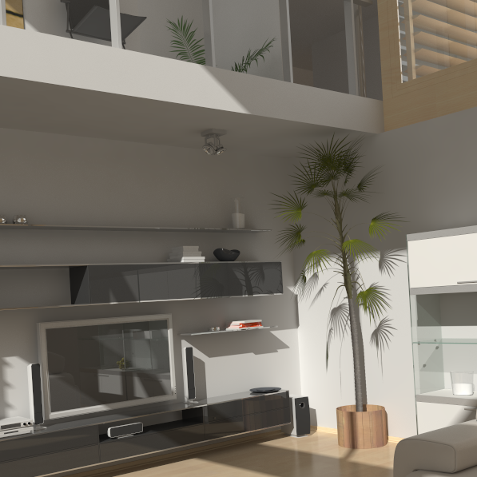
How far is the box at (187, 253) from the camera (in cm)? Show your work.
Endpoints: (169, 253), (201, 252)
Real size ≈ 27.4 cm
Apparent size = √((201 - 169)² + (253 - 252)²) = 32 px
Focal length ≈ 710 px
Distance from the camera = focal length · real size / apparent size = 710 · 27.4 / 32 = 607.9 cm
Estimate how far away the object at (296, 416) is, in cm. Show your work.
Endpoints: (296, 397), (296, 437)
Real size ≈ 38.2 cm
Apparent size = 437 - 397 = 40 px
Distance from the camera = focal length · real size / apparent size = 710 · 38.2 / 40 = 678.1 cm
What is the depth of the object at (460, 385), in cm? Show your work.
Endpoints: (451, 383), (473, 383)
Real size ≈ 16.5 cm
Apparent size = 473 - 451 = 22 px
Distance from the camera = focal length · real size / apparent size = 710 · 16.5 / 22 = 532.5 cm
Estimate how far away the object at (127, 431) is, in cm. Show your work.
Endpoints: (107, 434), (143, 427)
Real size ≈ 28.6 cm
Apparent size = √((143 - 107)² + (434 - 427)²) = 37 px
Distance from the camera = focal length · real size / apparent size = 710 · 28.6 / 37 = 548.8 cm
